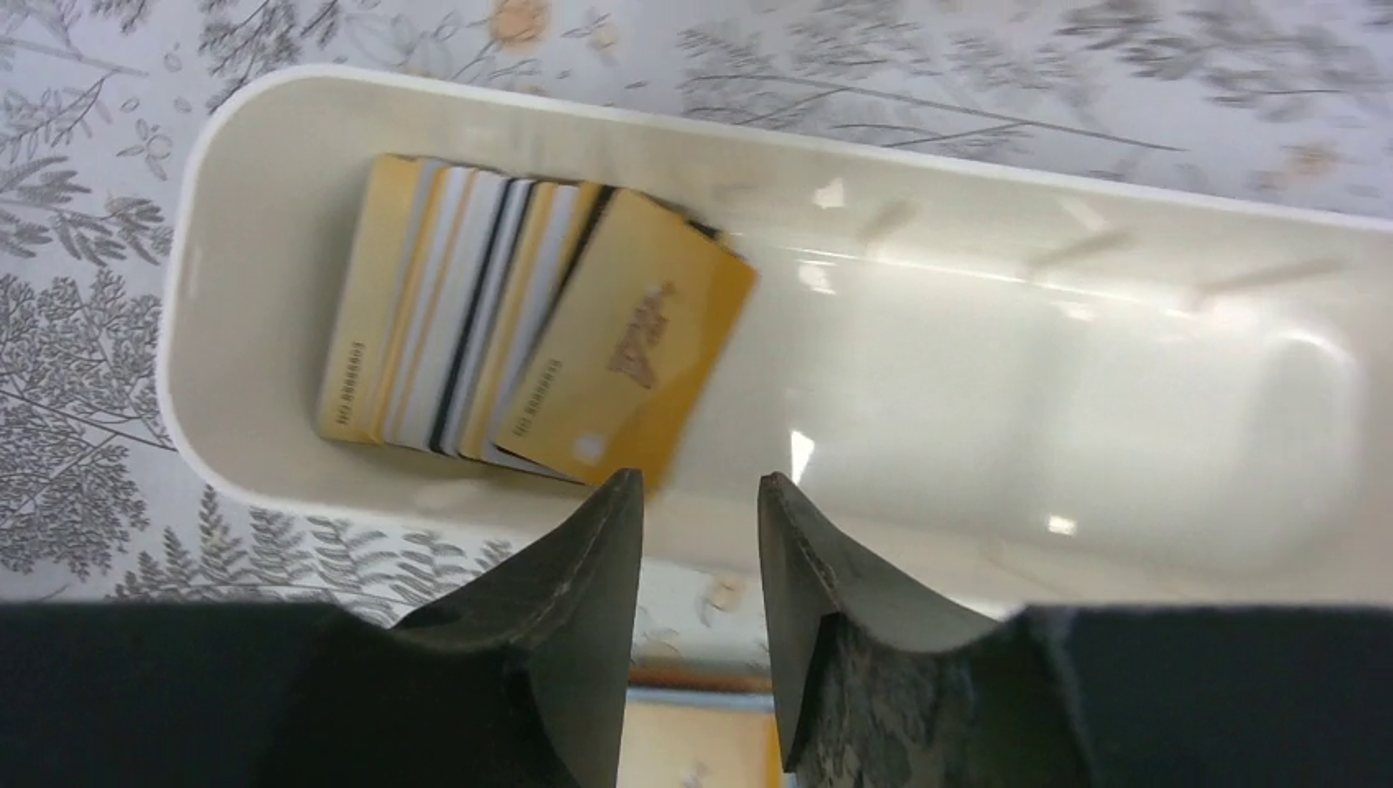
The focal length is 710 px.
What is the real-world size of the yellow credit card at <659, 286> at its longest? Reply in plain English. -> The object referred to as the yellow credit card at <659, 286> is roughly 3.3 inches long.
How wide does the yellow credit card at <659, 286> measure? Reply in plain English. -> Measured across, the yellow credit card at <659, 286> comes to 2.0 inches.
